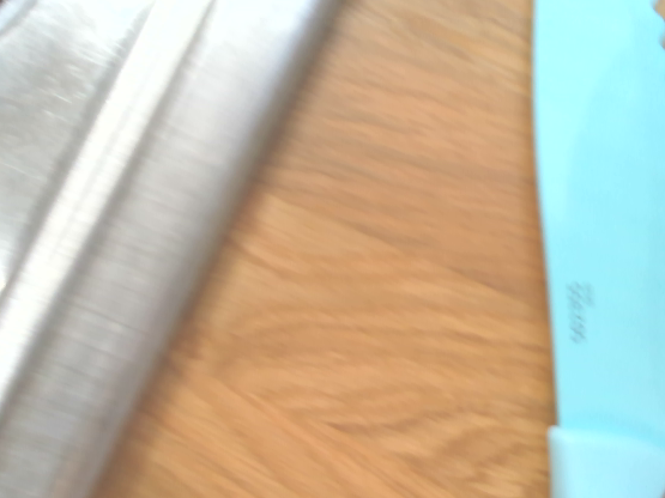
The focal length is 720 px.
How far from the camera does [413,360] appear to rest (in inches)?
7.37

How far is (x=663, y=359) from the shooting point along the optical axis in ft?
0.61

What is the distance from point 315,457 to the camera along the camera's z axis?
0.611ft

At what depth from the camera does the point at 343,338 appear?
0.19 m

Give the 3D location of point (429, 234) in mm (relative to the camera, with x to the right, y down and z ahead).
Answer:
(25, -4, 188)

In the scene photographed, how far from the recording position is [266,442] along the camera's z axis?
186 mm

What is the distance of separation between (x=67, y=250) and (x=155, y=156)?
0.03 metres

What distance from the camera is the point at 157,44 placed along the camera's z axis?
0.581 ft

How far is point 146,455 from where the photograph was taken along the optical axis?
0.18 meters

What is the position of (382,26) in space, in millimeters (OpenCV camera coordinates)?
(13, -57, 188)

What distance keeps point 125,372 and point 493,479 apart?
0.317ft

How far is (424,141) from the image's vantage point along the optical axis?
18.8 cm

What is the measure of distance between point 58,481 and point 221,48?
0.11m

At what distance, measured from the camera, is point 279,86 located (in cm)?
17.8

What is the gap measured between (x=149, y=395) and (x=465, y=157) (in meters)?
0.10

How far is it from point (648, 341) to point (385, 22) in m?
0.10

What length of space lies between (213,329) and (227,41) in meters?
0.07

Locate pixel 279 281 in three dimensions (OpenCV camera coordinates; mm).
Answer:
(-14, 9, 187)
